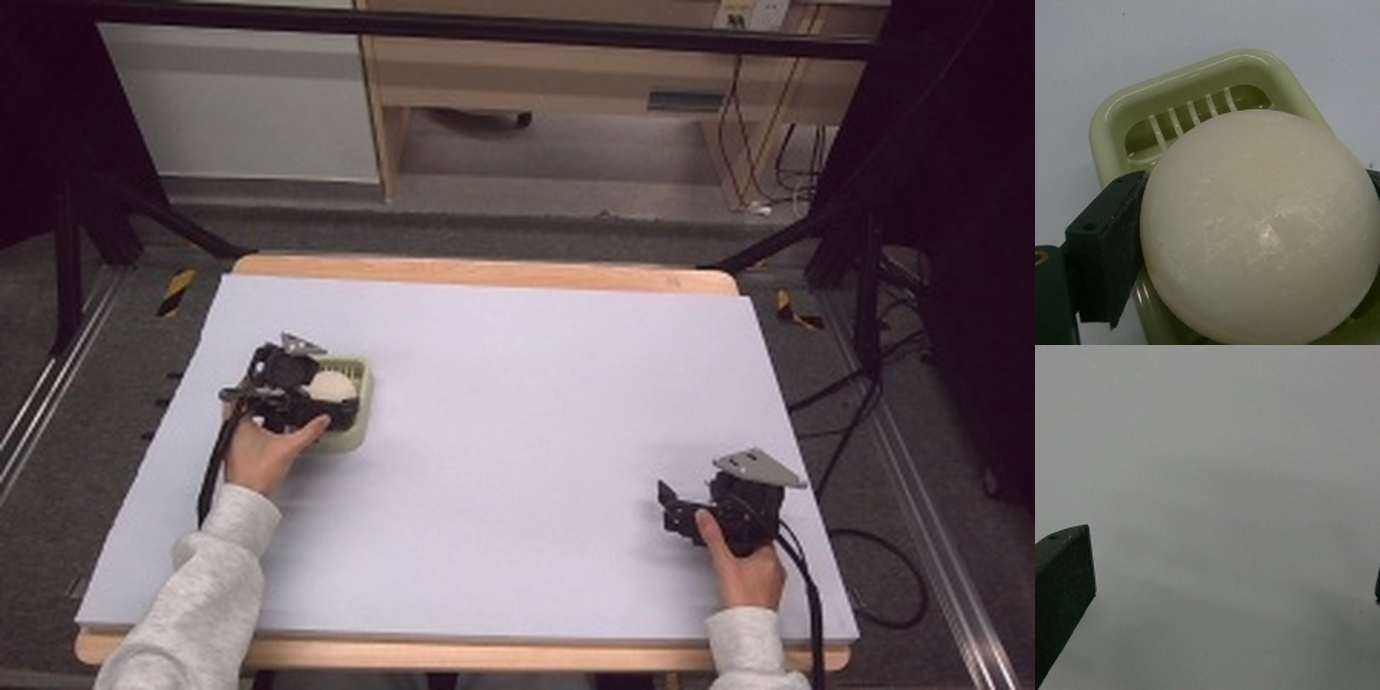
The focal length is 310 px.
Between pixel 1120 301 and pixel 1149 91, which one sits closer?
pixel 1120 301

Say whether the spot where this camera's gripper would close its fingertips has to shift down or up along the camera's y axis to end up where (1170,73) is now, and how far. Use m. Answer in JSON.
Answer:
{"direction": "up", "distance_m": 0.049}

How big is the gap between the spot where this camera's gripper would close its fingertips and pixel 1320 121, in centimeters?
3.9

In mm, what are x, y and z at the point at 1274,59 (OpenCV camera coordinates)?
(28, -47, 129)

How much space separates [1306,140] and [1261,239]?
29 millimetres

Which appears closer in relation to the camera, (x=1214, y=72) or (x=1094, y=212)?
(x=1094, y=212)

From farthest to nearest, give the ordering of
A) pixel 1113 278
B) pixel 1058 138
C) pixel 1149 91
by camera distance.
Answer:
pixel 1058 138, pixel 1149 91, pixel 1113 278

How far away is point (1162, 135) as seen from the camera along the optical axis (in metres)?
0.136

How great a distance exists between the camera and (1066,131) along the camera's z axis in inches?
6.33

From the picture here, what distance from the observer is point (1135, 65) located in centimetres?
17.5

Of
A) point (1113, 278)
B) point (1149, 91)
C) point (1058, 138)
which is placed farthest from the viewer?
point (1058, 138)

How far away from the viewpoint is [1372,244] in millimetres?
73

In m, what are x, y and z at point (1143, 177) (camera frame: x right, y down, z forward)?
(-0.019, 0.001, 0.092)

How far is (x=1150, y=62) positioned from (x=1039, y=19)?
8.1cm

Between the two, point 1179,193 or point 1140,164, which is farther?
point 1140,164

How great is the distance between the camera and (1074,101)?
0.168 metres

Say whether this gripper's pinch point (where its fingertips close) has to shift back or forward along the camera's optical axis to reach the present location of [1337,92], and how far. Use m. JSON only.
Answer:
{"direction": "forward", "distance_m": 0.045}

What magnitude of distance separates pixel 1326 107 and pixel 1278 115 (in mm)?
82

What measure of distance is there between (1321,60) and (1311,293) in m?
0.139

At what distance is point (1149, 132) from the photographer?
0.451 feet

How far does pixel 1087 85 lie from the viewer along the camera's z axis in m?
0.172

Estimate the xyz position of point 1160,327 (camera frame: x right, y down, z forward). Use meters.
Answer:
(-0.014, 0.046, 0.093)

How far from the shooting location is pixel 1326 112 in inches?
6.06

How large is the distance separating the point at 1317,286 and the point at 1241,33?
0.503 feet

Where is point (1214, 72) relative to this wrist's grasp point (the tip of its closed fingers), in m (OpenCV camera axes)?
(-0.012, -0.050, 0.019)

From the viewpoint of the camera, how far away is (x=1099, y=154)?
0.118 m
